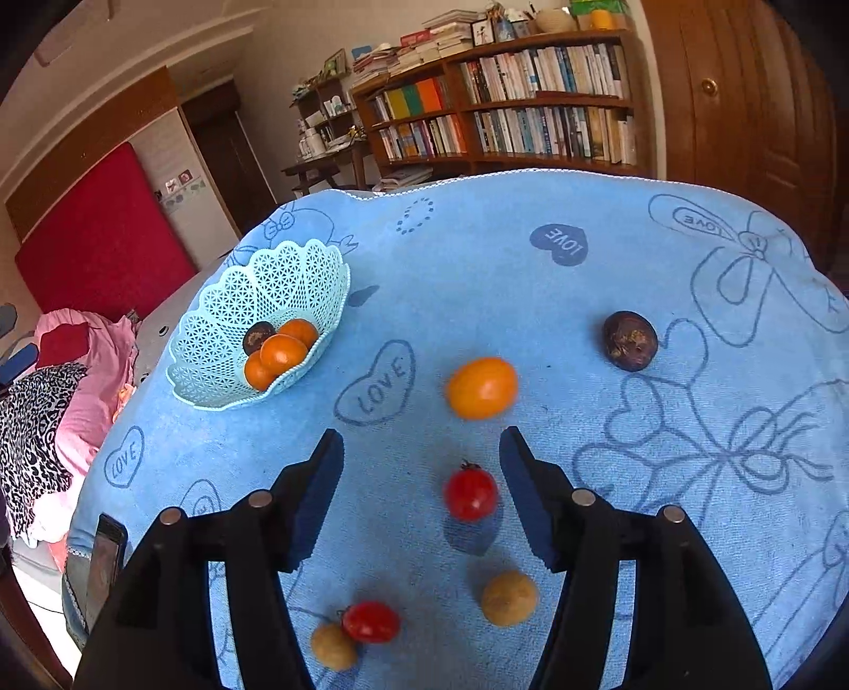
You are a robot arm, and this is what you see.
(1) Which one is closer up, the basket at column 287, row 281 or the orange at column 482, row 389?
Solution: The orange sits closer.
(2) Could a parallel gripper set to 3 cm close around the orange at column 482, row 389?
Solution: Nope
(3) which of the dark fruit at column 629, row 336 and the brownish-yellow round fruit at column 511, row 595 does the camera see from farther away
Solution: The farther one is the dark fruit.
